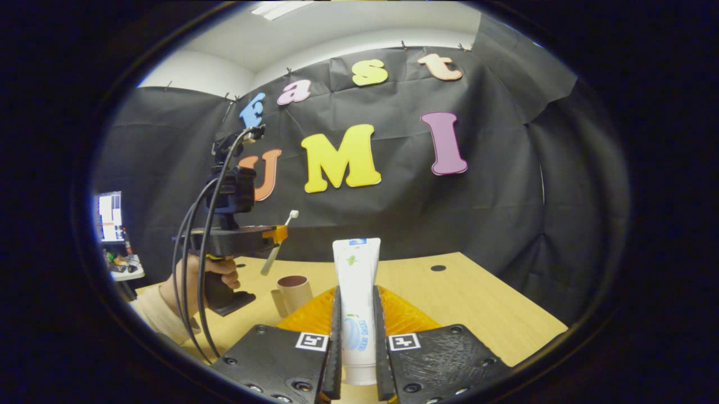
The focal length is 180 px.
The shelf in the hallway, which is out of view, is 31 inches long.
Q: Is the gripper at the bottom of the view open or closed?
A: Closed on an object
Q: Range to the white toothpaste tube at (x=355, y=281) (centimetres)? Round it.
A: 13 centimeters
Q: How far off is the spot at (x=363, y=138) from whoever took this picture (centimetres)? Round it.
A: 76 centimeters
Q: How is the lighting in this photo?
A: Bright indoor lighting
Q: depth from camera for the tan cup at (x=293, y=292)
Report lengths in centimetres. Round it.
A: 33 centimeters
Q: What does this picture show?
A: A gripper holds a white tube above a light wooden table, while a hand at the left holds another gripper device near a cup, with colorful letters on a black cloth behind.
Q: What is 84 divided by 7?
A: 12
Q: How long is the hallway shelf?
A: 31 inches
